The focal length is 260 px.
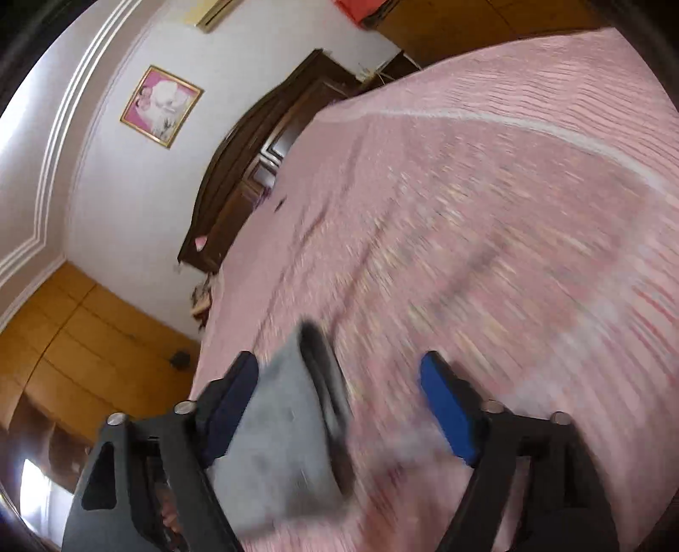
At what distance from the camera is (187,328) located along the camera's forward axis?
2414 millimetres

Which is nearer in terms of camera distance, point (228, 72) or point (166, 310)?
point (228, 72)

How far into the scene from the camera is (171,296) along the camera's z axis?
223.2cm

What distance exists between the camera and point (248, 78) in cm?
151.3

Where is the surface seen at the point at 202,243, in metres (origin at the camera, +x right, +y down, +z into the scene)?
(-1.135, -0.325, 1.958)

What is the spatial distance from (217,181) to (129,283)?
4.836ft

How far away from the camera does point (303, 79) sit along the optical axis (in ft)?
5.10

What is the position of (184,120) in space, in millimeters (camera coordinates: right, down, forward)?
(-1253, -1310, 1558)

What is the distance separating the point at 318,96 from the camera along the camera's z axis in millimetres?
1626

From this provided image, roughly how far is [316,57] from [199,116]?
1.03 metres

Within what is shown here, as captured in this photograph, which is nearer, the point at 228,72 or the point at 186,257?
the point at 228,72

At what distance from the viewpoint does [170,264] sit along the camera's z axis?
2.09 meters

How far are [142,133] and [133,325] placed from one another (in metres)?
1.86

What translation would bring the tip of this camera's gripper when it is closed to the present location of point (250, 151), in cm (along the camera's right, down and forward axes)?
(-67.7, -103.1, 161.5)

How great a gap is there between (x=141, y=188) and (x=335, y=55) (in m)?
1.98

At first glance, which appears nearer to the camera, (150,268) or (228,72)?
(228,72)

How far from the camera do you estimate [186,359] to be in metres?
2.25

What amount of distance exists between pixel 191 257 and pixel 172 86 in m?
1.54

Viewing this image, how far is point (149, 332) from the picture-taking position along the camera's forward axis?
85.65 inches

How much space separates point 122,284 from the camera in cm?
206.5

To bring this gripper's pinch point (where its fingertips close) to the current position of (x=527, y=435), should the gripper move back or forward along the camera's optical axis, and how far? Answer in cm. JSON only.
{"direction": "back", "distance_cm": 7.4}

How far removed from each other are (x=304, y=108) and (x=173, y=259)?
172.4 centimetres

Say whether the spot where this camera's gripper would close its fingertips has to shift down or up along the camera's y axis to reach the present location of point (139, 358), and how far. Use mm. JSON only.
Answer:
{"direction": "down", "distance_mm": 687}

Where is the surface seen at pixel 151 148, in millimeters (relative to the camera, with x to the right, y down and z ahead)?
(-1585, -1130, 1584)

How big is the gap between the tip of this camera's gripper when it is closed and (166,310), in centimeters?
281.3
